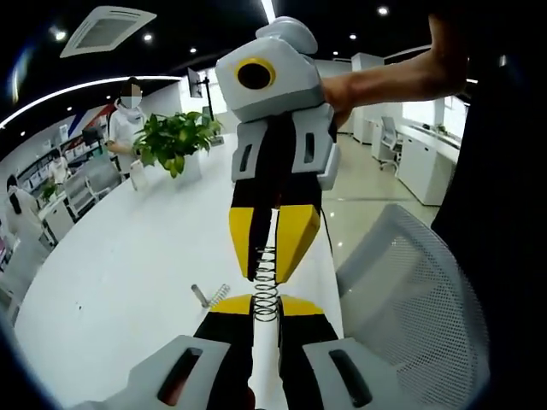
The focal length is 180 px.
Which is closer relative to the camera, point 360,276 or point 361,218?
point 360,276

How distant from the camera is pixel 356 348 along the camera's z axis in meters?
0.047

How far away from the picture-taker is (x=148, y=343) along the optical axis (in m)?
0.195

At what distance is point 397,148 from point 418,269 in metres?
2.933

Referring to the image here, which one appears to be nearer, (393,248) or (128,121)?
(393,248)

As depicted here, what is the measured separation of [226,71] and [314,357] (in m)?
0.163

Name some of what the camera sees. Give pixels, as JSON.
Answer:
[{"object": "white mesh chair", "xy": [411, 291]}, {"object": "spring", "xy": [267, 286]}]

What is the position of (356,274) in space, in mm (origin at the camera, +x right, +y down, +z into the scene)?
(154, 108, 278)

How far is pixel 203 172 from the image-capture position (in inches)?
32.18

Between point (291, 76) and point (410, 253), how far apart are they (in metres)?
0.250

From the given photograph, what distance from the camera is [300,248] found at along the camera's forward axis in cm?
9.8

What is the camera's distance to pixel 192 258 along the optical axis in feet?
1.208

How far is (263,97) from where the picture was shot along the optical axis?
0.377 feet

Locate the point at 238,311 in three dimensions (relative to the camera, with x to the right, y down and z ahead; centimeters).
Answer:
(-1.5, 5.0, 8.2)

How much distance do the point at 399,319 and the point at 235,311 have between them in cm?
24.8

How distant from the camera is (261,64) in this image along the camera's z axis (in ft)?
0.290

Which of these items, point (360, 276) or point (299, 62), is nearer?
point (299, 62)

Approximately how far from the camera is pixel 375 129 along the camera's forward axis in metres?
2.775
